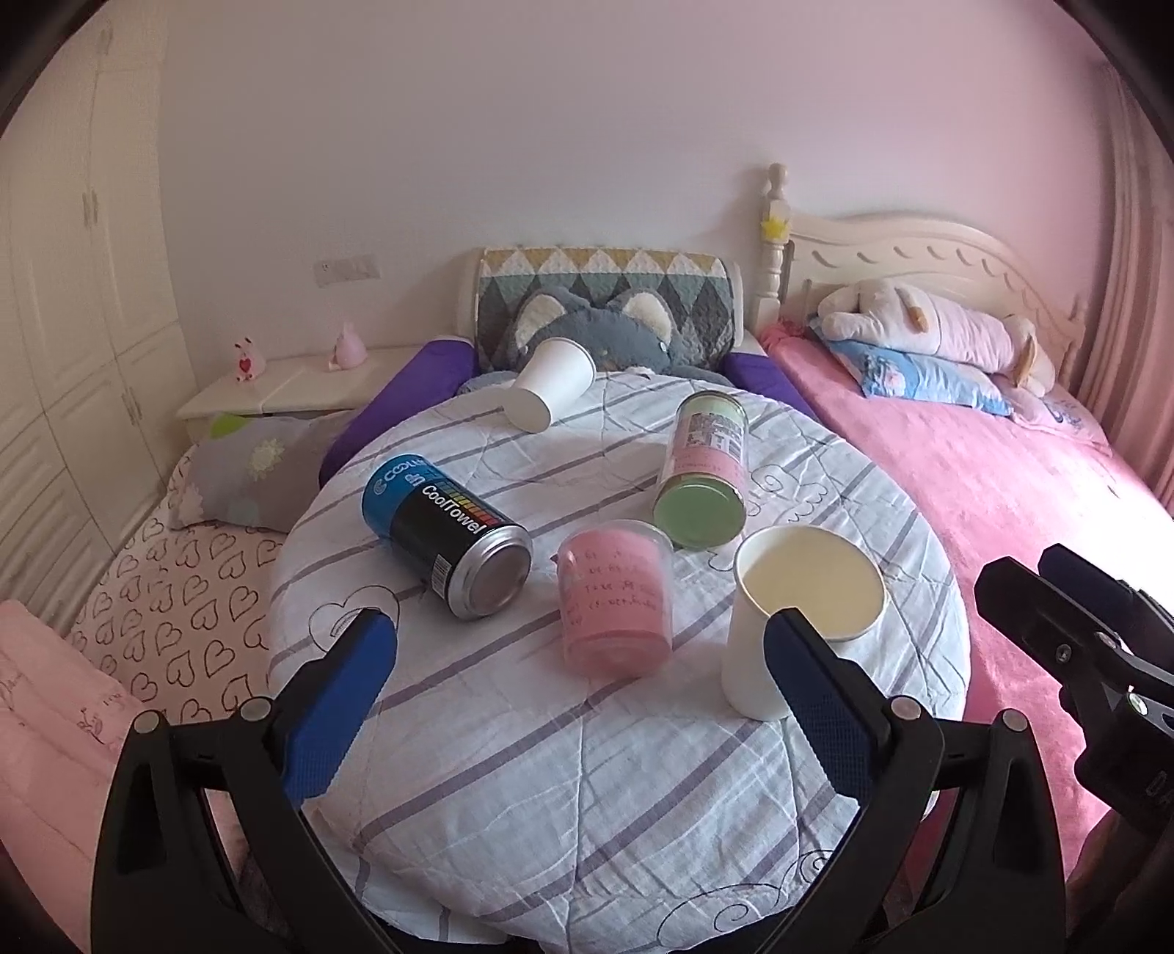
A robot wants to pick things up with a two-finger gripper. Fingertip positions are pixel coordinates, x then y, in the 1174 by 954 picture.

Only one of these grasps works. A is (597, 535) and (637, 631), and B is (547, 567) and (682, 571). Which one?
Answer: B

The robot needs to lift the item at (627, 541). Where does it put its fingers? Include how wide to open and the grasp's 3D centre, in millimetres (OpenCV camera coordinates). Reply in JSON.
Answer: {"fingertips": [[546, 638], [687, 580]], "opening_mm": 90, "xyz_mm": [25, 69, 241]}

